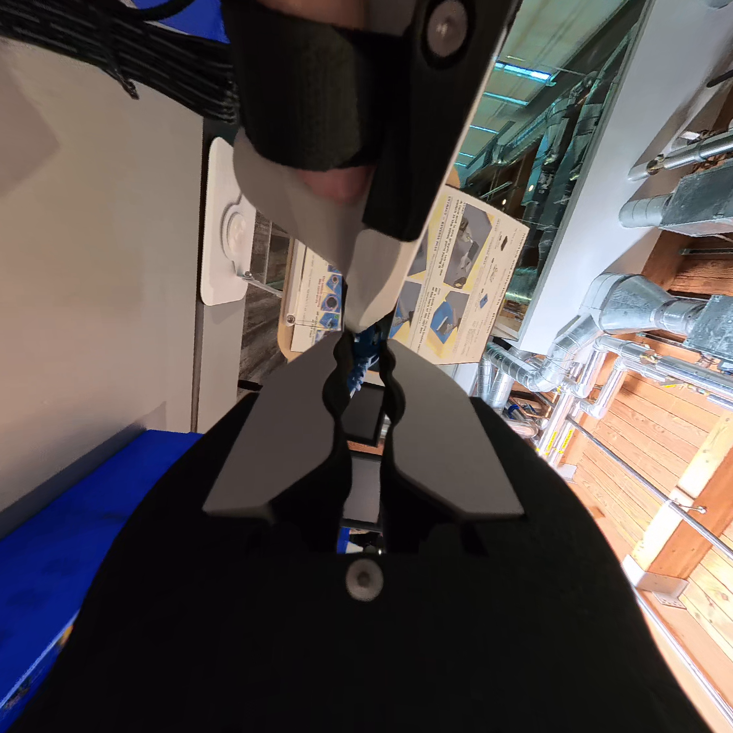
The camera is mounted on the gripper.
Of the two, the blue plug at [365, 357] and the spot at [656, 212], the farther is the spot at [656, 212].
